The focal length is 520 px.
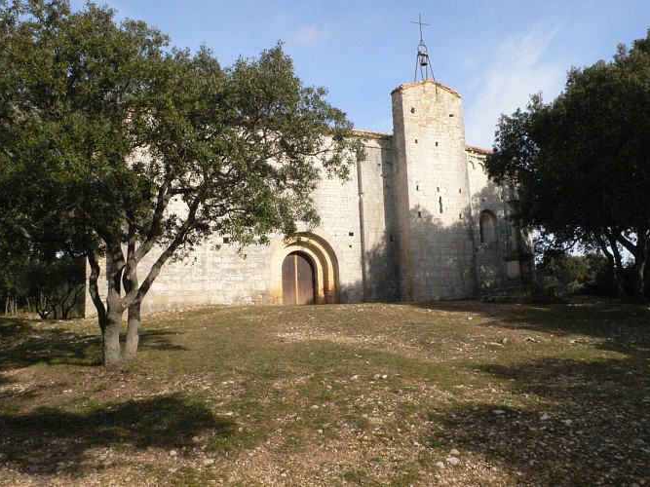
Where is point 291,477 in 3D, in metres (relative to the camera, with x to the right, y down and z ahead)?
(-0.42, 2.98, 6.63)

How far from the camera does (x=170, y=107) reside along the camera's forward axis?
1031 centimetres

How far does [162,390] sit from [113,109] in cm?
590

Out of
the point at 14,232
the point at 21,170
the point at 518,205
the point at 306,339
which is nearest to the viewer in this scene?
the point at 21,170

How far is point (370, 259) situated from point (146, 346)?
15308 millimetres

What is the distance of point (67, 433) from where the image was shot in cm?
850

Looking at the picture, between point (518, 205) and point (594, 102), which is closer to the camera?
point (594, 102)

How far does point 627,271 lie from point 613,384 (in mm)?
26005

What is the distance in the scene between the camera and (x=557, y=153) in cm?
2035

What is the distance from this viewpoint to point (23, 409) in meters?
9.96

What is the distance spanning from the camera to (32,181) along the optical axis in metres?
9.35

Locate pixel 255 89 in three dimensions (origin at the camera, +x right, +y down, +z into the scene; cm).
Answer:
(-155, -346, 1170)

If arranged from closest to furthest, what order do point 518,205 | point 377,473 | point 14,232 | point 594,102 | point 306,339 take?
1. point 377,473
2. point 14,232
3. point 306,339
4. point 594,102
5. point 518,205

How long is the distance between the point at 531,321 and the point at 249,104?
11.5m

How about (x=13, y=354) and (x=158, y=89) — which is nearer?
(x=158, y=89)

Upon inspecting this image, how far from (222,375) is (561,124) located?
57.6ft

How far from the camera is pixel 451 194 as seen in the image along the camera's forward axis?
28.2 metres

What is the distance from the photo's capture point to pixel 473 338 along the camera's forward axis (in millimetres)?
14151

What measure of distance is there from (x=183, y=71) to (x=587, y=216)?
15898 mm

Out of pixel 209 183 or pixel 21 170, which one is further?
pixel 209 183

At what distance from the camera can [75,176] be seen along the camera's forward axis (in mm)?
8941

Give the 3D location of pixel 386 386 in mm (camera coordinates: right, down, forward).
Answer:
(1152, 2674, 9742)

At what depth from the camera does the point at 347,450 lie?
23.9ft
